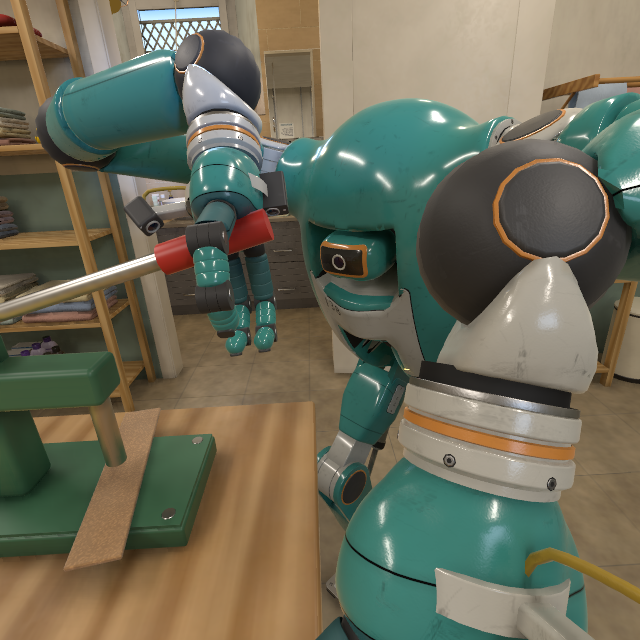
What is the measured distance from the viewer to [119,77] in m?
0.363

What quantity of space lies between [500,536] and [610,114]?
39.5cm

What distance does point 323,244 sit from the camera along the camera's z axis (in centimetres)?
59.3

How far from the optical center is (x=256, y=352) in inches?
97.31

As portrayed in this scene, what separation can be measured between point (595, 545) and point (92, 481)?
55.03 inches

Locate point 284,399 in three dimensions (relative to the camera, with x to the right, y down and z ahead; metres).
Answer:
(-0.176, 0.395, 1.968)

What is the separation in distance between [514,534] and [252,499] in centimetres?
30.3

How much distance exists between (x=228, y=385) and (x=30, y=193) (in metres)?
1.302

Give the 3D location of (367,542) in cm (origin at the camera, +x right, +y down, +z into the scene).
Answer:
(1.5, 7.2, 12.7)

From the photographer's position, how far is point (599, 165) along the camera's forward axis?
4.76 inches

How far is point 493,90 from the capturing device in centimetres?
158.2

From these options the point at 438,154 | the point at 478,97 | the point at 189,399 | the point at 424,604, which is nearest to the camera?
the point at 424,604

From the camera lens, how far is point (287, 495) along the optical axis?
378mm

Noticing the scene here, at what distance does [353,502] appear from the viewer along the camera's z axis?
2.931ft

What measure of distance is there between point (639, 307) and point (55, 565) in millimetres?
2319

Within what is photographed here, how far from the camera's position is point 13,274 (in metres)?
1.920

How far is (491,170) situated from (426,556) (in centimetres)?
12.3

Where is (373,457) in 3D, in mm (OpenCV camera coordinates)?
(134, 344, 990)

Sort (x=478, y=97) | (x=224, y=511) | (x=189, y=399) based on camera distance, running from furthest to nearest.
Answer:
(x=189, y=399), (x=478, y=97), (x=224, y=511)

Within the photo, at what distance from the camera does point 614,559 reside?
1.127 m

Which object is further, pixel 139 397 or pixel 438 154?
pixel 139 397

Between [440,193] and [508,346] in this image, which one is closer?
[508,346]

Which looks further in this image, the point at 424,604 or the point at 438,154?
the point at 438,154
